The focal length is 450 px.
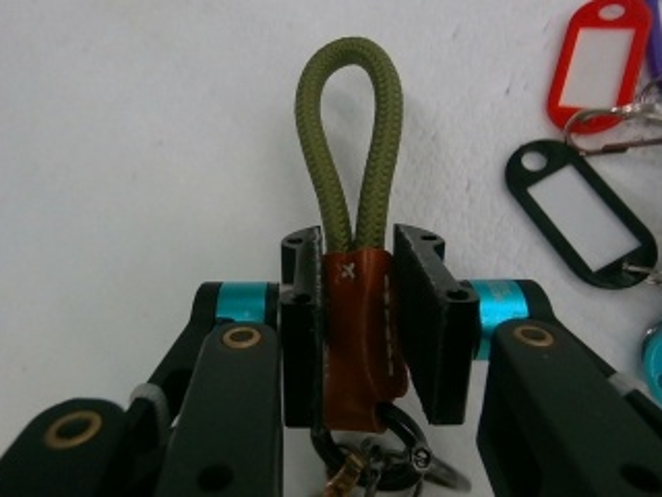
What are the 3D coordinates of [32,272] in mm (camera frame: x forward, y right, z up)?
(150, -103, -8)

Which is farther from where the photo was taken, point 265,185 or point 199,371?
point 265,185

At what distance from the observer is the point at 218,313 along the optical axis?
8.3 centimetres

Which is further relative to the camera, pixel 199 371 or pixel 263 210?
pixel 263 210

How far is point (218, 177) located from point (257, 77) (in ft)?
0.132

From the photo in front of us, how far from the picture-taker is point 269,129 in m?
0.153

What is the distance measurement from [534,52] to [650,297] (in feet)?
0.270

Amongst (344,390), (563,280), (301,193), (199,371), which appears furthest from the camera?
(301,193)

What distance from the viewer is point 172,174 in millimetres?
153

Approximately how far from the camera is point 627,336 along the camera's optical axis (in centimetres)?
11.8

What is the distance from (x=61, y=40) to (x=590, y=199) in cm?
20.6

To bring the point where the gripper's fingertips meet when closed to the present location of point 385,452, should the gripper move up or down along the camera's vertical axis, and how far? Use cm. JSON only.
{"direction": "down", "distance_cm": 3.7}

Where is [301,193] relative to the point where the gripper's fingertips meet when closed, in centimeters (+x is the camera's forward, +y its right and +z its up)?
(3.1, -1.4, 2.4)

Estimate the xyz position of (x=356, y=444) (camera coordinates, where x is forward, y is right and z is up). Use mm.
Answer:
(103, 6, -45)

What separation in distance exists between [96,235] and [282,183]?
6.7 centimetres

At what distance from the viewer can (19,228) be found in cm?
15.6

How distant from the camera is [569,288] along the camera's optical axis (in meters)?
0.123

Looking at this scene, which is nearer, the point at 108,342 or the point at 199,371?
the point at 199,371

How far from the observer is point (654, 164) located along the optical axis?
130mm

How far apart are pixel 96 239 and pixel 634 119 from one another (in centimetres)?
17.3

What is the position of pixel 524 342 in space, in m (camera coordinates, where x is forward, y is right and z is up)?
(0.069, 0.029, -0.014)

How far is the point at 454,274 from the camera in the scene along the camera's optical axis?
129 millimetres

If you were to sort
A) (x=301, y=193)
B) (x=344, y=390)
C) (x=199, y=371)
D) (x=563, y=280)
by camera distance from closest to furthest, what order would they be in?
(x=199, y=371)
(x=344, y=390)
(x=563, y=280)
(x=301, y=193)

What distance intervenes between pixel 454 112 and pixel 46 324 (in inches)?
5.87

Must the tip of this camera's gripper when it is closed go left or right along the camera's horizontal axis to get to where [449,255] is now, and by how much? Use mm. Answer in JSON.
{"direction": "right", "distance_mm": 30}

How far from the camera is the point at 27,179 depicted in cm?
16.2

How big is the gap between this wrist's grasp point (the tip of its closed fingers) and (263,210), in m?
0.045
